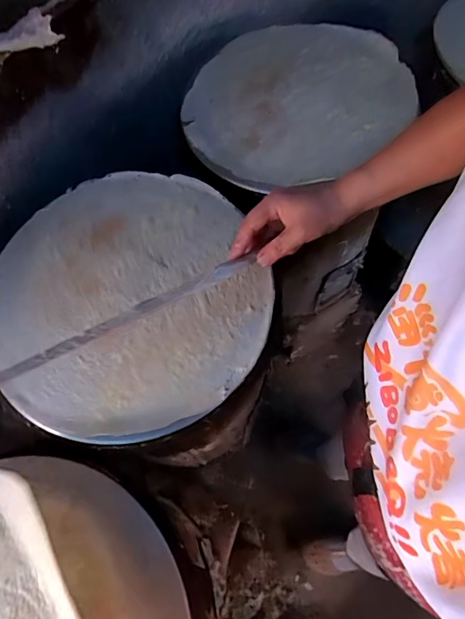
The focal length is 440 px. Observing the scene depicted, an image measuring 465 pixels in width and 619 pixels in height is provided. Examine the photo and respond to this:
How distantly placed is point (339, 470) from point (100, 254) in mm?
906

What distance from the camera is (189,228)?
59.6 centimetres

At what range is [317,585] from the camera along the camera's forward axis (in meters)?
1.20

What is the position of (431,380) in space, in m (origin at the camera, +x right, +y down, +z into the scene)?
(0.132, 0.047, 0.294)

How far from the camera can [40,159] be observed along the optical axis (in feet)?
2.32

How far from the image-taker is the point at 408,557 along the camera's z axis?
0.30 metres

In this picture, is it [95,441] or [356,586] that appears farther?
[356,586]

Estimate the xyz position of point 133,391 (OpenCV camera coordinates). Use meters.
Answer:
(-0.117, 0.096, 0.516)

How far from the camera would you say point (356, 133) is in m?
0.66

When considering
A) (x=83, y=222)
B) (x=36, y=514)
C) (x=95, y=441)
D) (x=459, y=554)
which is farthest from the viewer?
(x=83, y=222)

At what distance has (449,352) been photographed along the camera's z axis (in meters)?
0.28

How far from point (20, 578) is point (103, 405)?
18.2cm

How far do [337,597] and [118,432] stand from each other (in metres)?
1.03

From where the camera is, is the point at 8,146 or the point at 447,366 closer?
the point at 447,366

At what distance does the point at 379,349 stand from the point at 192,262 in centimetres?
29.8

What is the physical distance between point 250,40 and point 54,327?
2.010 ft

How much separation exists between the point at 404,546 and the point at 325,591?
3.523ft

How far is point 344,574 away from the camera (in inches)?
47.37

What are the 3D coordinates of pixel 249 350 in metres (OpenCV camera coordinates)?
(0.021, 0.050, 0.537)

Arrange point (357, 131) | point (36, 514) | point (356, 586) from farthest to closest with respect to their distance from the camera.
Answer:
point (356, 586), point (357, 131), point (36, 514)

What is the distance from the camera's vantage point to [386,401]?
0.35 metres

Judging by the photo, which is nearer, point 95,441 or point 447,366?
point 447,366

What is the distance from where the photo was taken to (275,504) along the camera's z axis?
1.28 m
